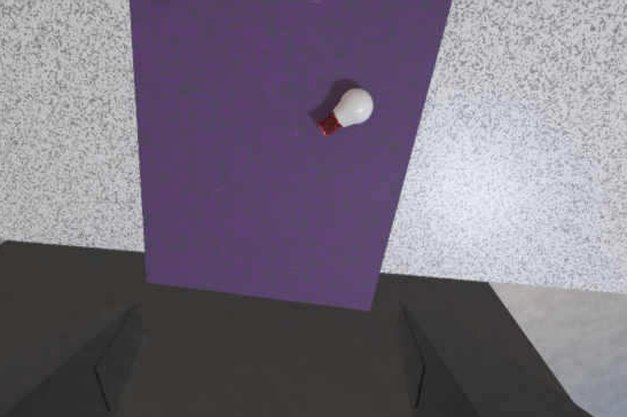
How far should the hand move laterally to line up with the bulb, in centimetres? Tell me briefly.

My estimate is 4.6 cm to the right.

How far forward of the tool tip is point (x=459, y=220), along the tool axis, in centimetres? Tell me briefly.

Roughly 26.4 cm.

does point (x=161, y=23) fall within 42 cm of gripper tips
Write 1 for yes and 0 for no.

1

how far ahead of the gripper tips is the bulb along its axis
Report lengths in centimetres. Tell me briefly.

24.1 cm.

